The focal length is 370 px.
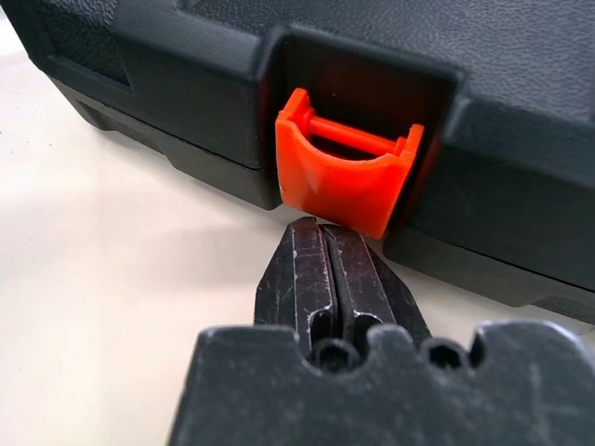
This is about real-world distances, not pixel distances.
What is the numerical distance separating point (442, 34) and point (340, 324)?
0.171ft

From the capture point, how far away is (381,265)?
73 millimetres

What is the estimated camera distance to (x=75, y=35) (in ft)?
0.27

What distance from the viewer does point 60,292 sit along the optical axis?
106mm

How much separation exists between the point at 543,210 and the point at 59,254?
126mm

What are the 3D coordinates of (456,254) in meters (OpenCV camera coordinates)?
(0.036, 0.008, 0.082)

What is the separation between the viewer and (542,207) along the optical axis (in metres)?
0.06

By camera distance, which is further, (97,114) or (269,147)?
(97,114)

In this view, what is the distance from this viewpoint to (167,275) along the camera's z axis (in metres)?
0.11

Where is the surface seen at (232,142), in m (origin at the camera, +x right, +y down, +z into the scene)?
(-0.014, -0.017, 0.082)

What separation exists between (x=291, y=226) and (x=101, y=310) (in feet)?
0.20

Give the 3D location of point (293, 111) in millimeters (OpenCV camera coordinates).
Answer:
(-1, -20, 68)

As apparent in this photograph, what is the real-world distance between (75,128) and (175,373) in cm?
10.3

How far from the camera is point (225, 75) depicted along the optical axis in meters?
0.07

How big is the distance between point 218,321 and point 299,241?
0.04 m

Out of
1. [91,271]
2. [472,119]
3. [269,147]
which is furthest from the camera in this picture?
[91,271]

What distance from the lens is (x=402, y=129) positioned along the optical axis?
2.75 inches

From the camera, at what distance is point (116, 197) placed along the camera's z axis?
0.12 m

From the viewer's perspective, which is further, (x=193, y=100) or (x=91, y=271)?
(x=91, y=271)

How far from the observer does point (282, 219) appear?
0.11m

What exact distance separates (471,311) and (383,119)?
60mm

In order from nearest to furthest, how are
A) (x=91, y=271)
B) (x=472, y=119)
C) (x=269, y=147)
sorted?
(x=472, y=119)
(x=269, y=147)
(x=91, y=271)
